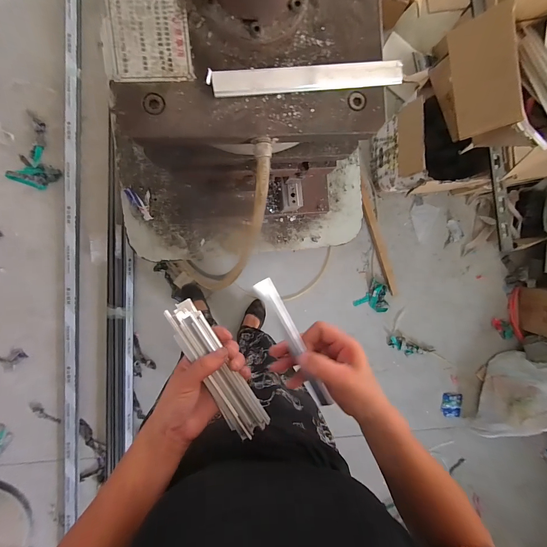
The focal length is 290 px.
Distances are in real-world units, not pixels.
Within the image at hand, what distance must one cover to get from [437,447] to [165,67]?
6.467 ft

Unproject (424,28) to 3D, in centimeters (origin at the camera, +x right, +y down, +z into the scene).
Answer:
(75.0, -121.7, 144.0)

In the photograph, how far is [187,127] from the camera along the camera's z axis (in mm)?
235

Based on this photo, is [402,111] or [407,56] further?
[407,56]

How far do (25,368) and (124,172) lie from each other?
1.348 metres

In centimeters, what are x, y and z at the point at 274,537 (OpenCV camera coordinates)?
(0.1, 31.7, 34.8)

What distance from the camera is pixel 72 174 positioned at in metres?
1.224

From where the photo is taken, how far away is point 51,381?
1.320 m

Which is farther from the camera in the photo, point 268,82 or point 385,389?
point 385,389

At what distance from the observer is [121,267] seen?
123.4cm

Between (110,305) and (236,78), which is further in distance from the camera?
(110,305)

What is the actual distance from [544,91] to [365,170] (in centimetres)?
72.8

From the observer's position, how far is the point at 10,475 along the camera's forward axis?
133.8 centimetres

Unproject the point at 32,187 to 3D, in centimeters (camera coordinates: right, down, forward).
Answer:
(-101.1, -36.2, 121.8)

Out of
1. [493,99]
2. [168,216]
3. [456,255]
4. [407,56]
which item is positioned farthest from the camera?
[456,255]

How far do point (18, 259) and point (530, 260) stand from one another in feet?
8.013

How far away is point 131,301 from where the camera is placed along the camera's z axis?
1289mm

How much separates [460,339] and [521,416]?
1.432 feet

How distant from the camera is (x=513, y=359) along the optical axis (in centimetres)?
152.3

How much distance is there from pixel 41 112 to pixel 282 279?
1.243 metres

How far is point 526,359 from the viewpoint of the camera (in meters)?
1.497

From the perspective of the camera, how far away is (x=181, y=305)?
0.375 meters

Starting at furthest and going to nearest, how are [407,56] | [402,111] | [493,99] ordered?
1. [407,56]
2. [402,111]
3. [493,99]
